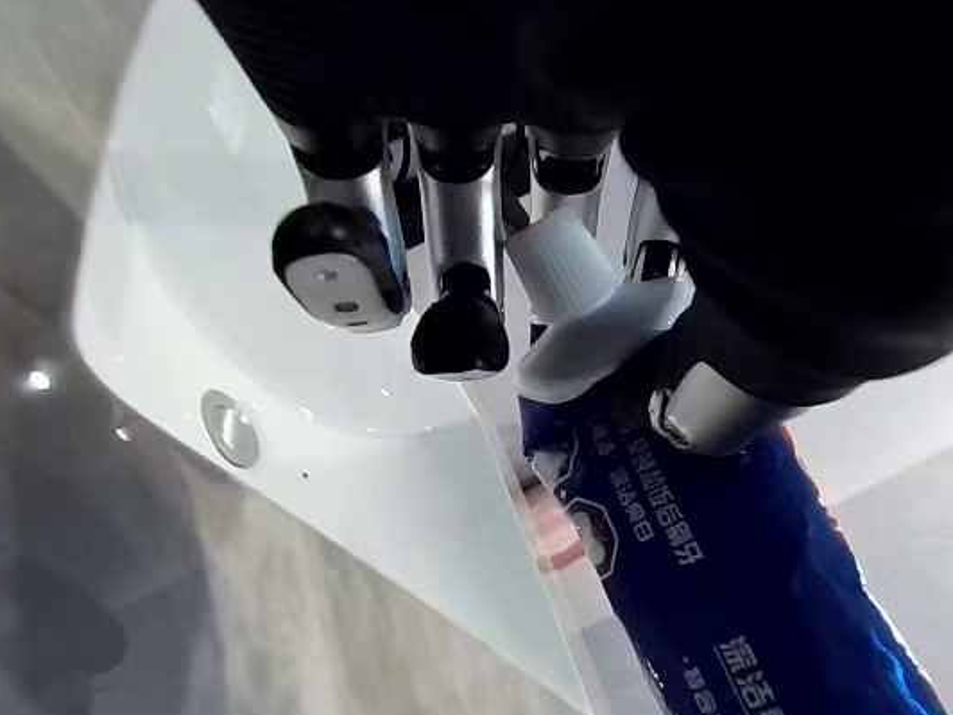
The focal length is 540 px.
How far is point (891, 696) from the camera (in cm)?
7.4
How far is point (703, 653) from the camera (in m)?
0.085
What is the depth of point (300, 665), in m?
0.141
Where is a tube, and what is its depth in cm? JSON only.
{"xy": [706, 558], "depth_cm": 8.7}
